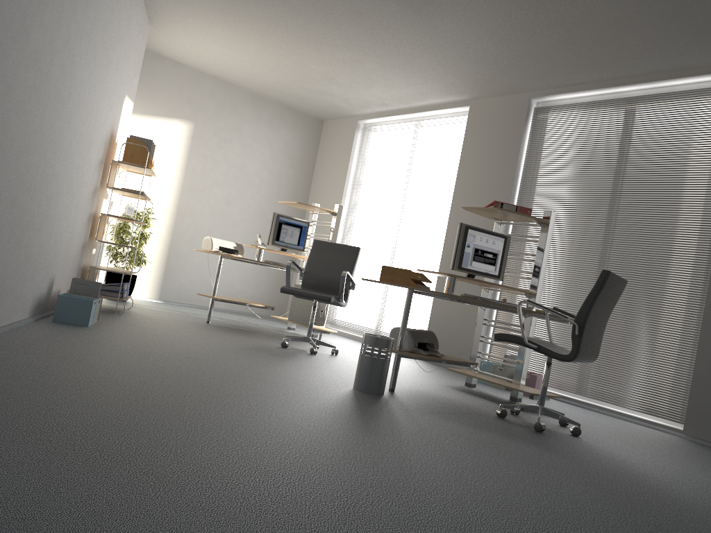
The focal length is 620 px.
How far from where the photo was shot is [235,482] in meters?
1.88

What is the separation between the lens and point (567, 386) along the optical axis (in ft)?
18.4

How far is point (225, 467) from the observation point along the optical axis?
2.00 metres

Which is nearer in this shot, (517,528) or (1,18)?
(517,528)

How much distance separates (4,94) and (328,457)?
7.61ft

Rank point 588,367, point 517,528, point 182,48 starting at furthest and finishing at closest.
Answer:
point 182,48 → point 588,367 → point 517,528

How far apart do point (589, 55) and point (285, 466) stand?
15.1ft

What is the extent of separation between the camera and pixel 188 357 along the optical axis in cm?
402

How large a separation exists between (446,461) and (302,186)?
6805mm

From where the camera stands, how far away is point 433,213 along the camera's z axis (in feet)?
23.7

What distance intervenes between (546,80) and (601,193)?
126cm

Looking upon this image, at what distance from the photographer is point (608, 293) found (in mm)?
3844

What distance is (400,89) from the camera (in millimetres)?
7077

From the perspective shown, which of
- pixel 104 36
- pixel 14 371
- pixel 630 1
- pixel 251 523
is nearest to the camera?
pixel 251 523

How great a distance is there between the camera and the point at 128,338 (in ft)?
14.2

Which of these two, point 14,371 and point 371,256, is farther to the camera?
point 371,256

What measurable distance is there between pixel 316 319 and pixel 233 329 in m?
0.96

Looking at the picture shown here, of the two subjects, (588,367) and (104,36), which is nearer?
(104,36)

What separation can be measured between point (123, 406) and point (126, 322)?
9.34 feet

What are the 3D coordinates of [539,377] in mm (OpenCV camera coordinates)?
(1646, 993, 5519)

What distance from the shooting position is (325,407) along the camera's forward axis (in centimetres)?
326

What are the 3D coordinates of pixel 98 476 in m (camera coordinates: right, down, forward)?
(-0.72, 0.59, 1.72)

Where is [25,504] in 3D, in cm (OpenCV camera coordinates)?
(-78, 57, 146)
